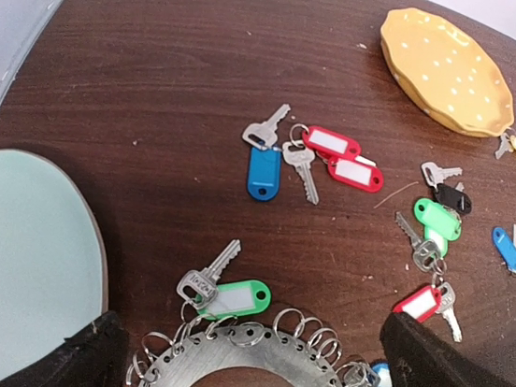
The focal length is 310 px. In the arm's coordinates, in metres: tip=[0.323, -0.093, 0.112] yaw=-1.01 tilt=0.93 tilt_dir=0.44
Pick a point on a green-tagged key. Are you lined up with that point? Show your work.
Green-tagged key: pixel (225, 298)
Where the gripper would land if lowered straight down: (234, 329)
Error right in the image ≈ -0.005 m
Error up in the image ≈ 0.020 m
Image right, in the arm's axes = (cos(yaw), sin(yaw)) = (cos(-1.01), sin(-1.01)) = (0.532, -0.847)
Image up, in the arm's axes = (-sin(yaw), cos(yaw)) = (0.847, 0.532)
Move = error right * image right + error up * image up = -0.005 * (0.532, -0.847) + 0.020 * (0.847, 0.532) = (0.014, 0.015) m
New position = tip + move = (0.323, -0.093) + (0.014, 0.015) = (0.337, -0.078) m
Length of the move = sqrt(0.014^2 + 0.015^2) = 0.021 m
Lined up (within 0.02 m)? 0.021 >= 0.02, so no
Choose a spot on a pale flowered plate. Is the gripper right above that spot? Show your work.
Pale flowered plate: pixel (10, 265)
Where the gripper would land if lowered straight down: (234, 329)
Error right in the image ≈ -0.160 m
Error up in the image ≈ 0.024 m
Image right, in the arm's axes = (cos(yaw), sin(yaw)) = (cos(-1.01), sin(-1.01)) = (0.532, -0.847)
Image up, in the arm's axes = (-sin(yaw), cos(yaw)) = (0.847, 0.532)
Move = error right * image right + error up * image up = -0.160 * (0.532, -0.847) + 0.024 * (0.847, 0.532) = (-0.065, 0.148) m
New position = tip + move = (0.323, -0.093) + (-0.065, 0.148) = (0.258, 0.055) m
Length of the move = sqrt((-0.065)^2 + 0.148^2) = 0.162 m
Lined up (within 0.02 m)? 0.162 >= 0.02, so no
